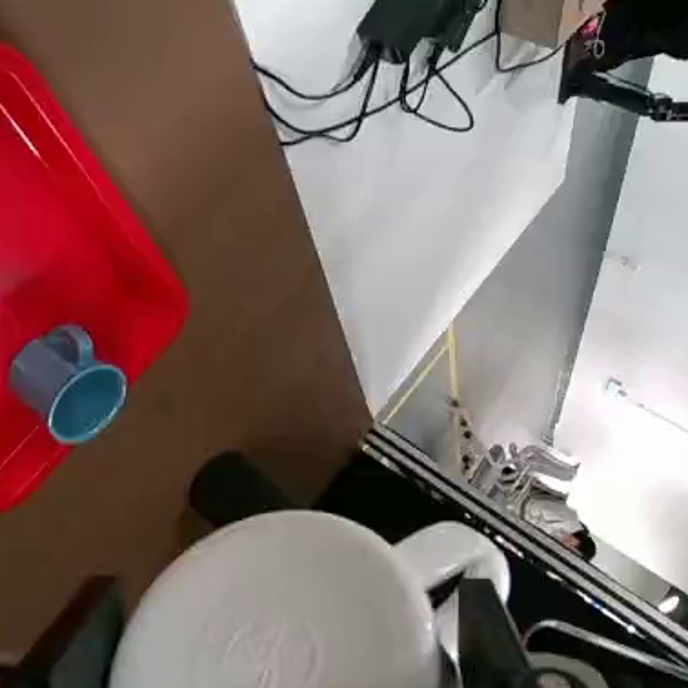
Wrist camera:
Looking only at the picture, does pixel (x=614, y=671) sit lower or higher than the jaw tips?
lower
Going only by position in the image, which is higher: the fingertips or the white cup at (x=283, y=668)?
the fingertips
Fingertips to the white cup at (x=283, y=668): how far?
2.6 cm
